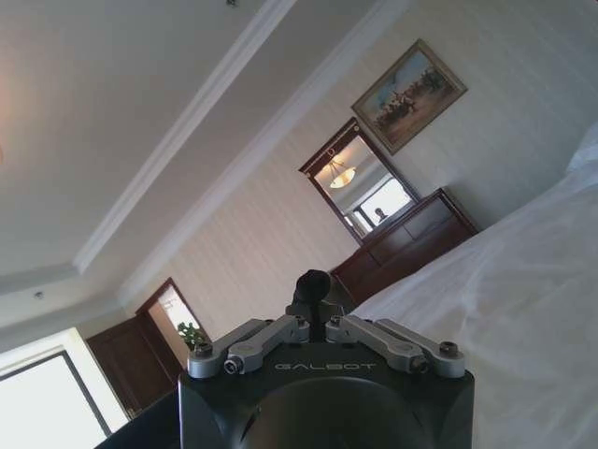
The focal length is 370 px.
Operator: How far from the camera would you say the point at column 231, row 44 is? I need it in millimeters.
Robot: around 2690 millimeters
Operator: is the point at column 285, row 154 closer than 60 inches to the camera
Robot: no
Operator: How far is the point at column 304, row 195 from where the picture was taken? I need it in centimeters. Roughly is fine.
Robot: around 378 centimeters
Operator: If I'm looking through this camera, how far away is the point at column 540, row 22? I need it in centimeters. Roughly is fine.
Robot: around 273 centimeters
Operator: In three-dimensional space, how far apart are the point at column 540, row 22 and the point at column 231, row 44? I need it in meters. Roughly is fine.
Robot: around 2.32 meters
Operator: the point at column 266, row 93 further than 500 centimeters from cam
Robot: no
